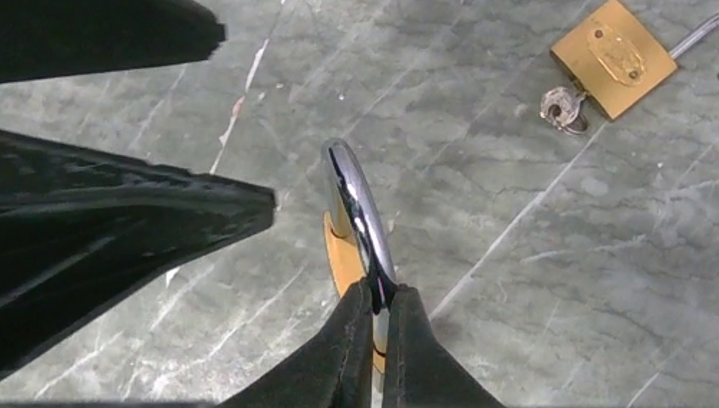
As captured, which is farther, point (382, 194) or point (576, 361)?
point (382, 194)

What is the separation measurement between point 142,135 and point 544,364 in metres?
0.200

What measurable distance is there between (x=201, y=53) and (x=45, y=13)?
4.1cm

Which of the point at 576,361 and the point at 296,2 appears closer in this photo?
the point at 576,361

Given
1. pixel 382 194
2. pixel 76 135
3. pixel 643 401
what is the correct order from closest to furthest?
pixel 643 401 < pixel 382 194 < pixel 76 135

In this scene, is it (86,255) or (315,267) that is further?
(315,267)

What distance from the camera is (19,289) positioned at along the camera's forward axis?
0.127m

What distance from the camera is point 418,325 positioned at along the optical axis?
0.113 m

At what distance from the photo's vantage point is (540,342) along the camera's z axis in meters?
0.230

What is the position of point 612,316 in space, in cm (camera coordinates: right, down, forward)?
(9.4, 4.2, 22.4)

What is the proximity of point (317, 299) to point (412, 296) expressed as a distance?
0.418ft

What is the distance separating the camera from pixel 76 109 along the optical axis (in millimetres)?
303

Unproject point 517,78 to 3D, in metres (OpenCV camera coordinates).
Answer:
(0.063, -0.050, 0.246)

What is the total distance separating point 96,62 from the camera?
0.175m

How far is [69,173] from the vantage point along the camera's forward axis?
11.3 cm

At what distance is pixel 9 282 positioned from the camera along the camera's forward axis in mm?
124

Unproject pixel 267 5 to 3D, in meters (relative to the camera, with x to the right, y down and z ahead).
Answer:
(-0.040, -0.088, 0.282)

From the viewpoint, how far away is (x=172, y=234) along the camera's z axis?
14.3cm

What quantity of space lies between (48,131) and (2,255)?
204 mm

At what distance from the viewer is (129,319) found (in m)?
0.280

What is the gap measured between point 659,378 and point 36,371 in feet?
0.870

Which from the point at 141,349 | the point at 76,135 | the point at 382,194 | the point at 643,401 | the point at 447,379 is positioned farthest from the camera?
the point at 76,135

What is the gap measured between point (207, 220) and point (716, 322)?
0.182m
